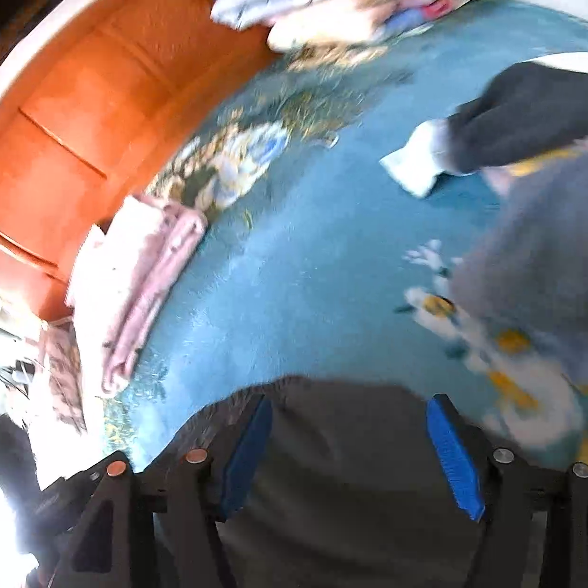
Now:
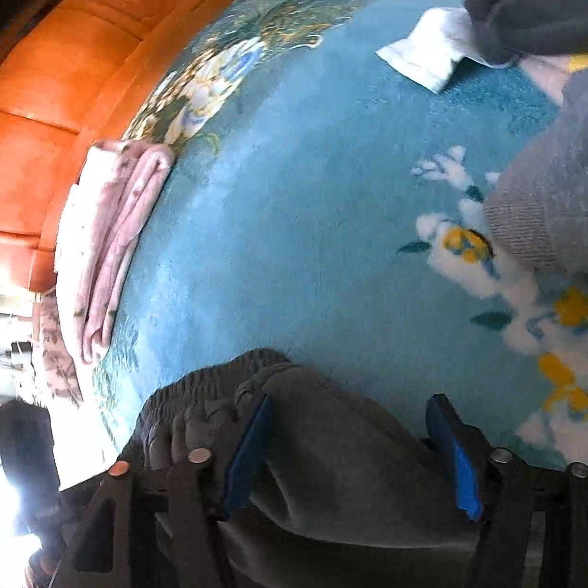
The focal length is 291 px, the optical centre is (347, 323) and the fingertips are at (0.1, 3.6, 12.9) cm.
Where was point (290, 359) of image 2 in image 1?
[311, 381]
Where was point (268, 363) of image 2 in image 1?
[294, 381]
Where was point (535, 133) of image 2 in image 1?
[490, 225]
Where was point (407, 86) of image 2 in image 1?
[401, 192]
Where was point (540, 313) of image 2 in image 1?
[489, 347]
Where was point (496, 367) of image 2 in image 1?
[460, 383]
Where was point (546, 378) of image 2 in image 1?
[497, 387]
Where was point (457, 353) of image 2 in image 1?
[433, 377]
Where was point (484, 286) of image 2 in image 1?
[451, 333]
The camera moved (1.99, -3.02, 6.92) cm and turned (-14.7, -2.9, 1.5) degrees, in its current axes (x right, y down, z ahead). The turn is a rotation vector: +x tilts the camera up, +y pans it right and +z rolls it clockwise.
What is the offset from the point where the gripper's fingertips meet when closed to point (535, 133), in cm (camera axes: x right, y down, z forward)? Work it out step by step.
Match in image 1: (490, 225)
Lens distortion: too large to triangulate
Depth by eye ≈ 11.5 cm
Right of the camera ≈ 10.9 cm
Down from the camera ≈ -11.0 cm
From the fingertips = (right, down, depth) - fingertips = (10.9, -11.0, 11.5) - (0.1, 3.6, 12.9) = (10.8, -14.6, -1.4) cm
Between the fingers? no
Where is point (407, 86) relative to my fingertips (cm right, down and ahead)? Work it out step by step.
Match in image 1: (401, 192)
Lens distortion: too large to triangulate
Depth by eye ≈ 15.0 cm
Right of the camera ≈ 4.2 cm
Down from the camera ≈ -16.5 cm
From the fingertips = (right, down, depth) - fingertips = (4.2, -16.5, 15.0) - (0.1, 3.6, 12.9) = (4.1, -20.1, 2.1) cm
Between the fingers? no
